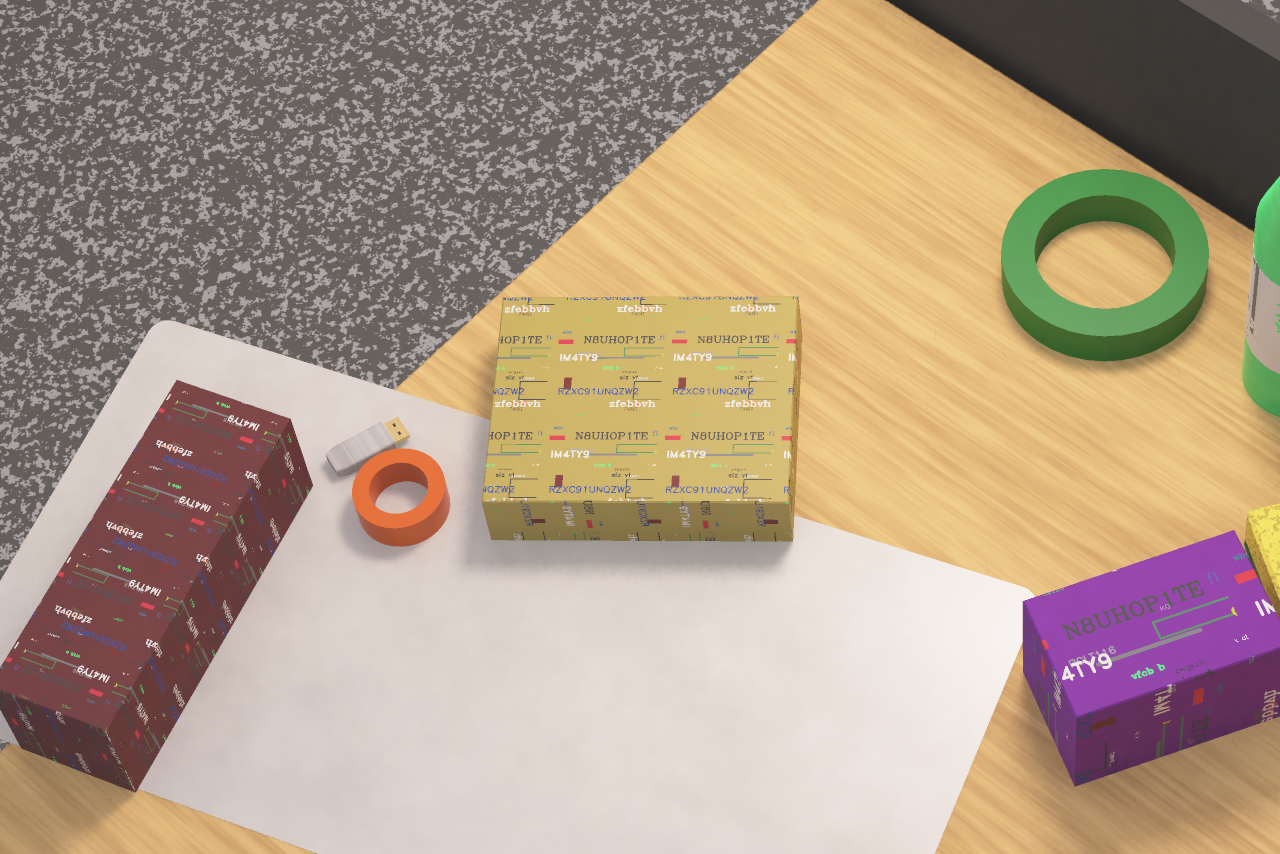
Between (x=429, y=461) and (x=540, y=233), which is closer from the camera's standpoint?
(x=429, y=461)

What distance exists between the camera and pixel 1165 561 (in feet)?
5.425

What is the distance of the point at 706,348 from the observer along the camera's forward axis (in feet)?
5.874

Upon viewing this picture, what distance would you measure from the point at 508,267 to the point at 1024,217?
0.966 meters

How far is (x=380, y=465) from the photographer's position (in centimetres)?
179.5

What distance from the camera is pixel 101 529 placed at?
1.731 metres

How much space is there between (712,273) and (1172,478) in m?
0.284

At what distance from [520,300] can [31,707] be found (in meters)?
0.347

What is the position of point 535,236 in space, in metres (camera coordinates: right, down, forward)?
(-0.086, -0.157, 2.763)

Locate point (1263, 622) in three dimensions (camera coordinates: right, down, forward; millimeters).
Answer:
(303, 95, 1630)

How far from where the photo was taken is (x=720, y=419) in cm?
176.5

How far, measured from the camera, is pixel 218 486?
5.704ft

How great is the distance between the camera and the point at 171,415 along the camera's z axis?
1766mm

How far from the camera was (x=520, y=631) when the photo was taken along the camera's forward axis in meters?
1.753

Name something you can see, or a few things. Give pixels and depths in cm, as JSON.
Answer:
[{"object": "box", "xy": [645, 419], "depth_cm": 176.9}, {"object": "plug", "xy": [366, 446], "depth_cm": 181.5}]

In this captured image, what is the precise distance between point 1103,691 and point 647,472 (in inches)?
10.93

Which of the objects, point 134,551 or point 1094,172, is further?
point 1094,172

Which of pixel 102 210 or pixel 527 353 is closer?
pixel 527 353
